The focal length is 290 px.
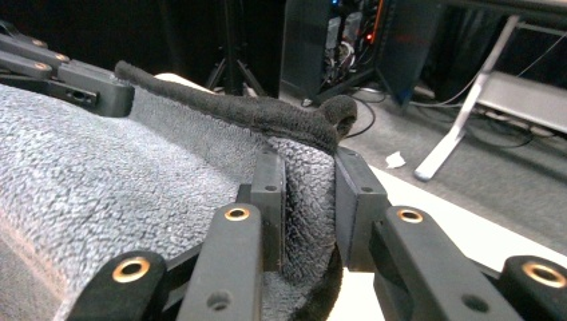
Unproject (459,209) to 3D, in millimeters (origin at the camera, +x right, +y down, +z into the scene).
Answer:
(200, 56, 327)

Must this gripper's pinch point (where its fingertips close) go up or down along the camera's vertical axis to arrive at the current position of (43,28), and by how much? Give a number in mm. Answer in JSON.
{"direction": "up", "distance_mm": 407}

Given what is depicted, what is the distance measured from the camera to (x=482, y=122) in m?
1.600

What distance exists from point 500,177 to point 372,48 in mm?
981

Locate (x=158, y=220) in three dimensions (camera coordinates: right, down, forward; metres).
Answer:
(-0.037, 0.018, 0.086)

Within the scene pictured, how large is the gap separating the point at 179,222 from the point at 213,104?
56 mm

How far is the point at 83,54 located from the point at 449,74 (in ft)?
5.723

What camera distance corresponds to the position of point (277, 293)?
89 mm

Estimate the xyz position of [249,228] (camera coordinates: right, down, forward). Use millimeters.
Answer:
(-8, 15, 65)

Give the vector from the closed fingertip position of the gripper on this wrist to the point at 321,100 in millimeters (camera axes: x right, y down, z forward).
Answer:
(205, -335, 1502)

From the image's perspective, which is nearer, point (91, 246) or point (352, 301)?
point (91, 246)

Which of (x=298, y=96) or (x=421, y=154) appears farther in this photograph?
(x=298, y=96)

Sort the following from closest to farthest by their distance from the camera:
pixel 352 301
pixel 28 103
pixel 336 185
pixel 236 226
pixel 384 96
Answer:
pixel 236 226, pixel 336 185, pixel 28 103, pixel 352 301, pixel 384 96

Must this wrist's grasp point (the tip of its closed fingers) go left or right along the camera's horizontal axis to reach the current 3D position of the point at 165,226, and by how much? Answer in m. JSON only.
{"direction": "left", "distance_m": 0.043}

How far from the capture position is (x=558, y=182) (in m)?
1.252

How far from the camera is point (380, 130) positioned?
1.534 metres

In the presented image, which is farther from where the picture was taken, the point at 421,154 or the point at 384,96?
the point at 384,96

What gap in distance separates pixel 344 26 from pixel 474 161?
0.972 metres

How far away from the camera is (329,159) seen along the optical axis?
0.093m

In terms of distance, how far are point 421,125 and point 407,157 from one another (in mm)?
321

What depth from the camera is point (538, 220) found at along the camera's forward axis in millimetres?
1098

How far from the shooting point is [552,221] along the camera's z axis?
3.593ft

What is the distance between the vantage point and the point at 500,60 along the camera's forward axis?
1.199 meters

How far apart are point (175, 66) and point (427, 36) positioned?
1095 millimetres

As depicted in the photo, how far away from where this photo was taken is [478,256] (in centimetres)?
28.3

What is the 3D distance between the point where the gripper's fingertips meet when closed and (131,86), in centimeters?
13.7

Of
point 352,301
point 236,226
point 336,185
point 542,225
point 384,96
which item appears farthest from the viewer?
point 384,96
